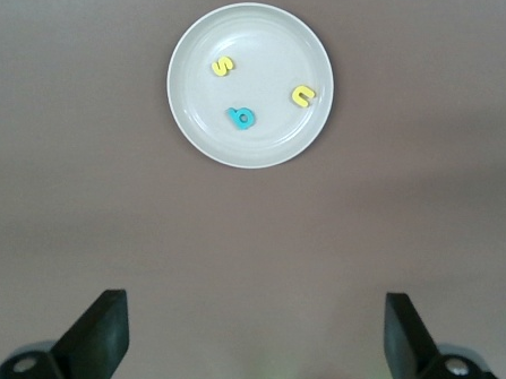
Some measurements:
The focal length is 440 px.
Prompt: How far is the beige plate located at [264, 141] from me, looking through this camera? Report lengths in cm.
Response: The camera is 55.9cm from the beige plate located at [264, 141].

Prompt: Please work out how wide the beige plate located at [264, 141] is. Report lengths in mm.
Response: Close to 199mm.

